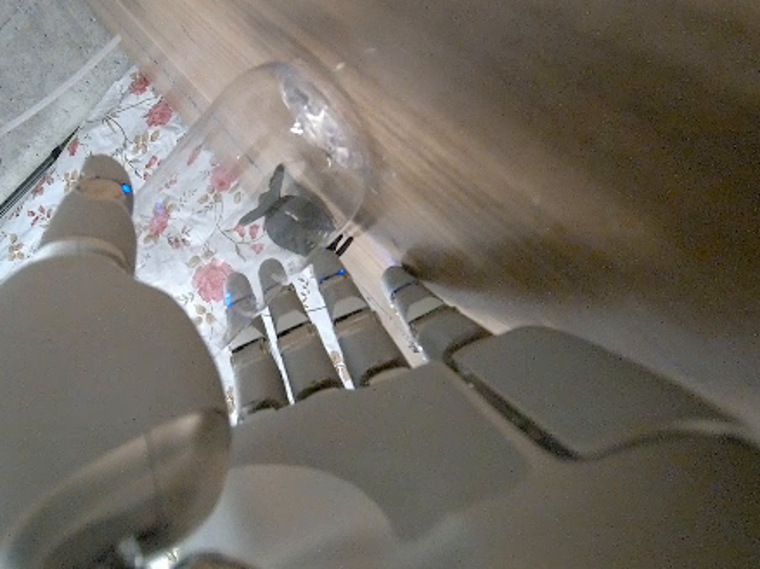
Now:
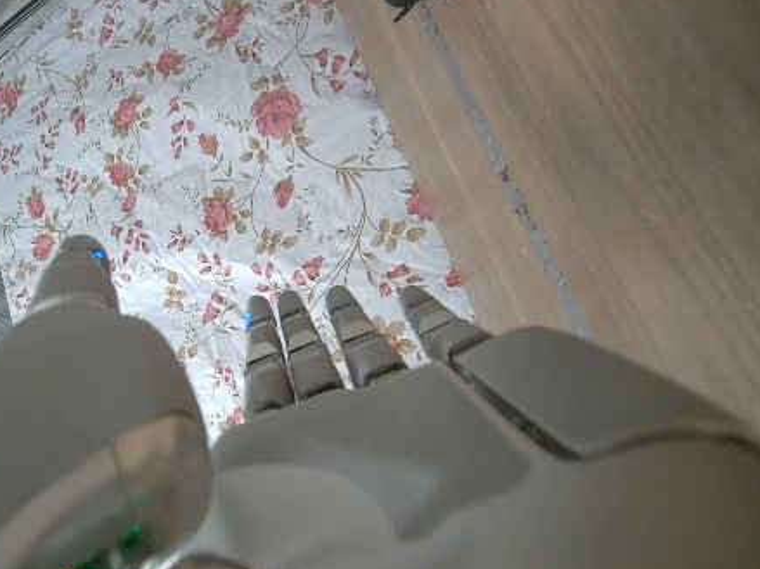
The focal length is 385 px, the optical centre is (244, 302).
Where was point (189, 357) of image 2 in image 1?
hidden
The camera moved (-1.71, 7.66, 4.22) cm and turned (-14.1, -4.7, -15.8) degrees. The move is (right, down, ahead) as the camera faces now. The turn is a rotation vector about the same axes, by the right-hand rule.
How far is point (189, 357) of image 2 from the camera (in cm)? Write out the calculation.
Match in image 1: hidden, so can't triangulate
Depth by eye ≈ 66.0 cm
